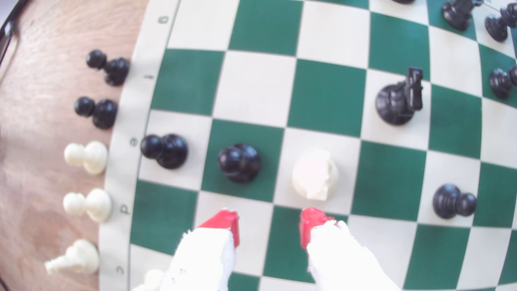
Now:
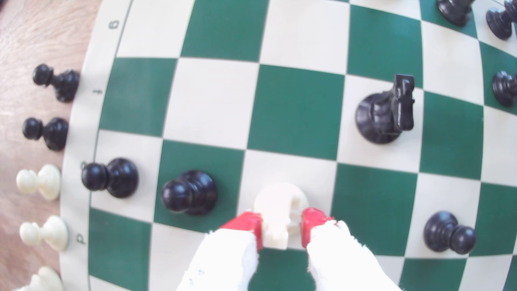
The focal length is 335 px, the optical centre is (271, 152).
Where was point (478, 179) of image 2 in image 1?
[478, 158]
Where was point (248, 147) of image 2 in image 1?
[287, 125]
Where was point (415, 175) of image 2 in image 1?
[425, 152]
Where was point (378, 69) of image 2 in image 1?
[394, 65]
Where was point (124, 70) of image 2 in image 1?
[175, 59]
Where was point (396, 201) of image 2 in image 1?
[409, 174]
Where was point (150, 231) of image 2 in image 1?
[196, 199]
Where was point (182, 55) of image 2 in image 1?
[229, 48]
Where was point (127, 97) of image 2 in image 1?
[179, 82]
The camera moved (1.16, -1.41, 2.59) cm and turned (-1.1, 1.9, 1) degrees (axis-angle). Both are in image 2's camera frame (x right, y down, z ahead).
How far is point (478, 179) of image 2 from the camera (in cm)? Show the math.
Match in image 1: (478, 158)
Lens distortion: too large to triangulate
Estimated depth ≈ 12.9 cm
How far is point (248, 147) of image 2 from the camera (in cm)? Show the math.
Match in image 1: (287, 125)
Lens distortion: small
Corrected for the turn = (287, 125) rotated by (1.1, -1.9, -1) degrees = (275, 118)
Disparity in y = 118 − 147 = -29 px
Pixels from centre = 118 − 152 = -34 px
Depth = (focal length × move down − pixels from centre × move ahead) / disparity = (335 × (-1.41) − (-34) × 2.59) / (-29) = (-472.35 − (-88.06)) / (-29) = -384.29 / (-29) = 13.3 cm
